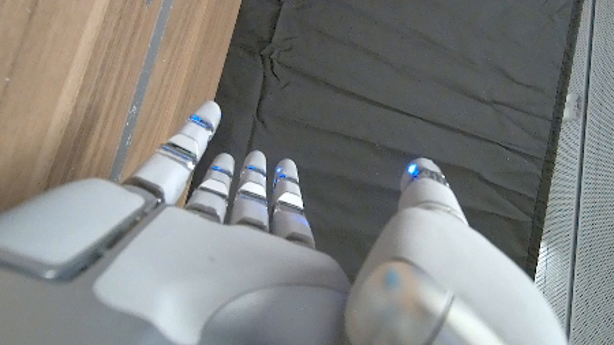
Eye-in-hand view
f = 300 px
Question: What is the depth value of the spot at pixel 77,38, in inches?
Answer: 6.4 in

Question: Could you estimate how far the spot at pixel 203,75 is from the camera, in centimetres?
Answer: 41.3 cm

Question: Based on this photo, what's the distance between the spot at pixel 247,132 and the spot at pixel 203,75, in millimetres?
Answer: 195 mm

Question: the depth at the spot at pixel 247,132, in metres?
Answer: 0.600 m

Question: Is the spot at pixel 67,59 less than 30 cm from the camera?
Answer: yes

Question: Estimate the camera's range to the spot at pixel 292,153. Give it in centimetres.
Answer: 63.0 cm

